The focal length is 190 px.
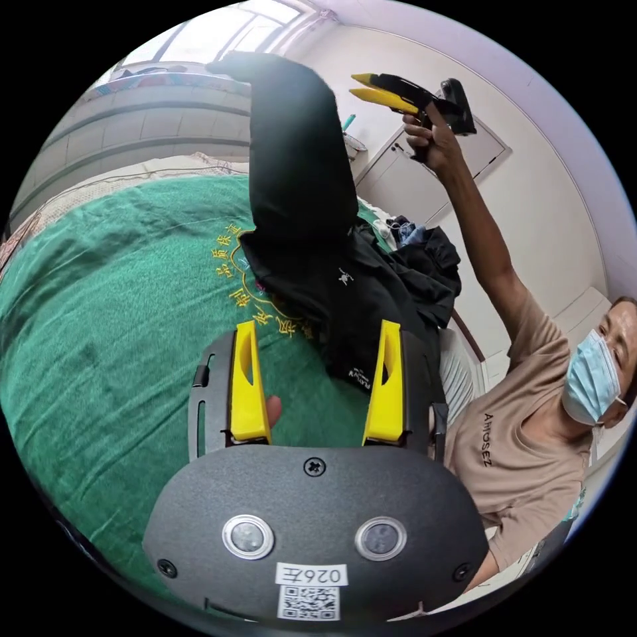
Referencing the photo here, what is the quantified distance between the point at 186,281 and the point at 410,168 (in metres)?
2.832

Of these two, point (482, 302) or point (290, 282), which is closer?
point (290, 282)

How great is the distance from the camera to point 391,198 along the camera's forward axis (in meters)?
2.128

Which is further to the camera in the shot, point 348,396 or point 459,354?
point 459,354

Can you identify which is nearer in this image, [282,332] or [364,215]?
[282,332]

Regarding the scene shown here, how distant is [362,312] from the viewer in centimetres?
41.2

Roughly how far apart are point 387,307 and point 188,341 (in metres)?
0.438

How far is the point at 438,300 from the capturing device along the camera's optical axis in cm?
55.0

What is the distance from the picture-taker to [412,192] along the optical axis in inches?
76.14

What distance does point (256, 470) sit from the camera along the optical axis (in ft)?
0.146

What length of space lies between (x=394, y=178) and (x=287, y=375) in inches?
111.14

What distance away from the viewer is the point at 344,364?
1.029 feet

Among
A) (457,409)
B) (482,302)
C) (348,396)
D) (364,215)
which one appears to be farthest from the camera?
(482,302)

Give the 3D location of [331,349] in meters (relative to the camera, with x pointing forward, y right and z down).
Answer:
(0.311, 0.016, 0.041)

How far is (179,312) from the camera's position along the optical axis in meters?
0.204

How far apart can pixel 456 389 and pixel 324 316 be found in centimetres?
54.8

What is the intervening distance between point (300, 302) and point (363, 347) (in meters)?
0.153

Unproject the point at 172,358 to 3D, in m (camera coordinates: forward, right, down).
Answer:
(0.174, -0.174, 0.039)

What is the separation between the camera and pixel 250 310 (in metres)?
0.275

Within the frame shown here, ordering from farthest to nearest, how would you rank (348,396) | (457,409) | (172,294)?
(457,409) → (348,396) → (172,294)

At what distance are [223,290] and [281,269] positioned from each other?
11.5cm

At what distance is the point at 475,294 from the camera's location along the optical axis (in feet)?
7.240

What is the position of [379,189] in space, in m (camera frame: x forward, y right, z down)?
(2.123, 0.800, -1.874)
